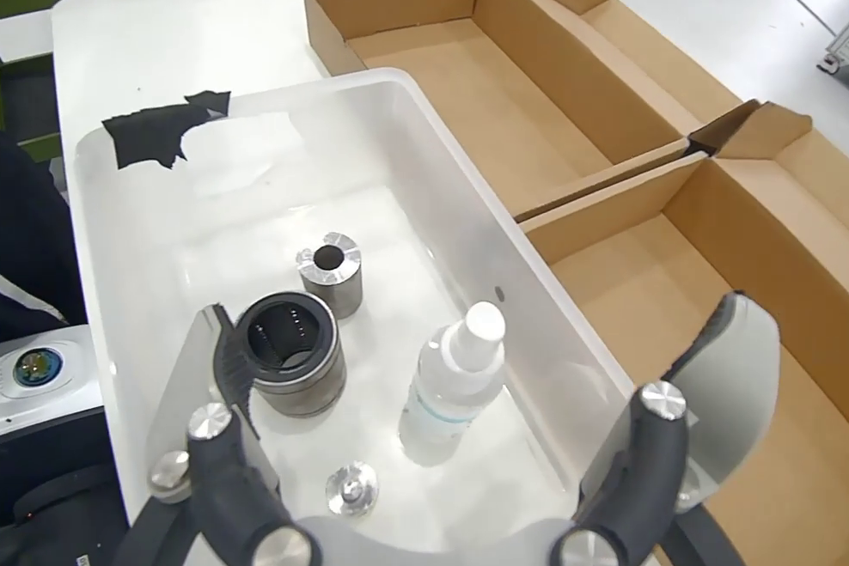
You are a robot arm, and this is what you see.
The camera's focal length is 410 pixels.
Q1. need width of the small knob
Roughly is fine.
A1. My estimate is 1 inch.

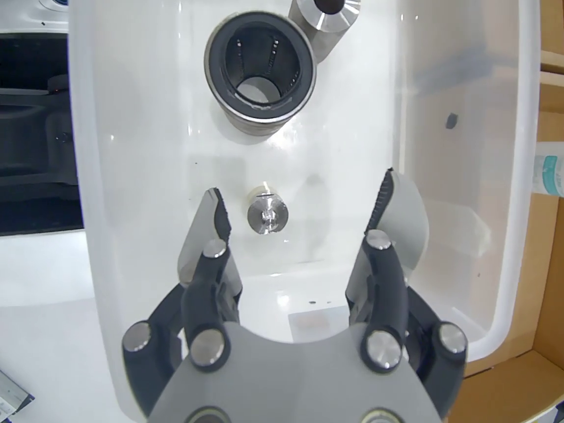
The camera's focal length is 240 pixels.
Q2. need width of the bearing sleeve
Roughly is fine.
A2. My estimate is 2 inches.

